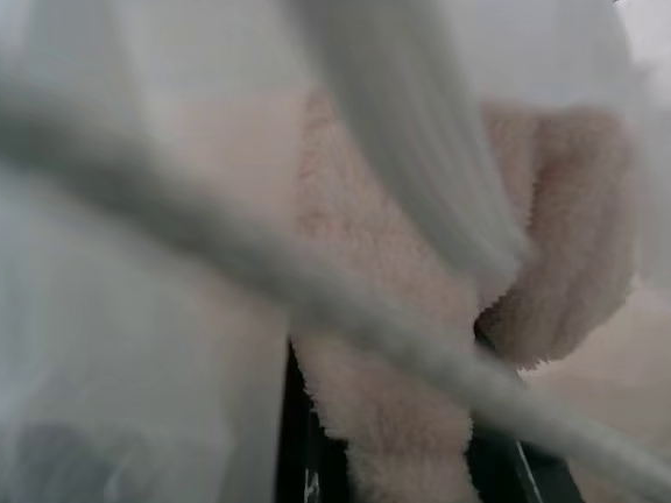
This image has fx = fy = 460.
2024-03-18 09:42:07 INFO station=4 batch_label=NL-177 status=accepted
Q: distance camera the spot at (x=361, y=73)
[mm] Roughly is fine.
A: 75
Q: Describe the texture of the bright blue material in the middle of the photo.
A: It's fluffy, but pale pink, not blue.
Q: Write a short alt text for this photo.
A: A fluffy pale pink item is seen behind blurry grey strips, with dark pieces below and a whitish haze around it.
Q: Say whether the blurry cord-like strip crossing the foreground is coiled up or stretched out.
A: It is stretched out in a nearly straight line.
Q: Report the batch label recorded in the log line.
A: The batch label is NL-177.
